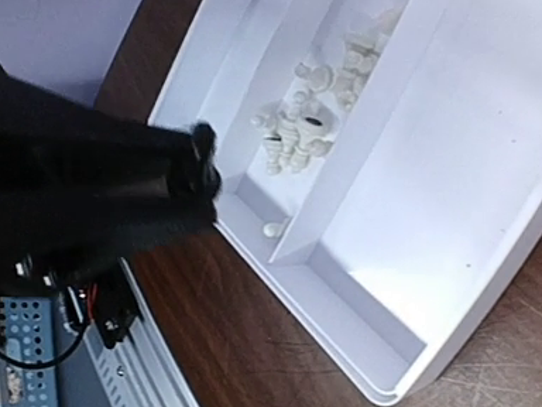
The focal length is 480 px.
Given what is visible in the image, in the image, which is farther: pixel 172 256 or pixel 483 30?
pixel 172 256

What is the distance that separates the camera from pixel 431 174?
23.6cm

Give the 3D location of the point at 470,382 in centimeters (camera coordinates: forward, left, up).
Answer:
(21.2, -9.8, -8.9)

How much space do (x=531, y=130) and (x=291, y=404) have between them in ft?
0.706

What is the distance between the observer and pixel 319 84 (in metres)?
0.290

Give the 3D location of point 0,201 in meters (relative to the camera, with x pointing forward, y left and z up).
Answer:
(0.118, 0.075, 0.000)

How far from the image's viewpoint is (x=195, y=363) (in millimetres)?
361

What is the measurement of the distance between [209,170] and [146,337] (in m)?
0.309

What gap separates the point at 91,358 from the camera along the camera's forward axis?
483 millimetres

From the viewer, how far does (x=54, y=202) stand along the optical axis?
0.410 feet

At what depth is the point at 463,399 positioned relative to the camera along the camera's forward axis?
8.39 inches

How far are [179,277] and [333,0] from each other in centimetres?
24.2

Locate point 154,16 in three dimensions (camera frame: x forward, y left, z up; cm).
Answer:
(45.2, 11.9, 18.9)

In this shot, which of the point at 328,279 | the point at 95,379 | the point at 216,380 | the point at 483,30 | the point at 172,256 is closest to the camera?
the point at 483,30

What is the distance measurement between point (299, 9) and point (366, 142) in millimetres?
96

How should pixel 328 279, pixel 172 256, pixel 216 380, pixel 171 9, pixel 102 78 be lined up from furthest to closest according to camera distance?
1. pixel 102 78
2. pixel 171 9
3. pixel 172 256
4. pixel 216 380
5. pixel 328 279

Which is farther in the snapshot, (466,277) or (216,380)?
(216,380)

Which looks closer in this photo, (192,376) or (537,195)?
(537,195)

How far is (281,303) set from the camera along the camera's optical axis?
30.4 cm

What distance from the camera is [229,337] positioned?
1.100ft

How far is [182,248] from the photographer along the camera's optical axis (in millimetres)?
383

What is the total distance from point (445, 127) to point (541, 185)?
77 mm
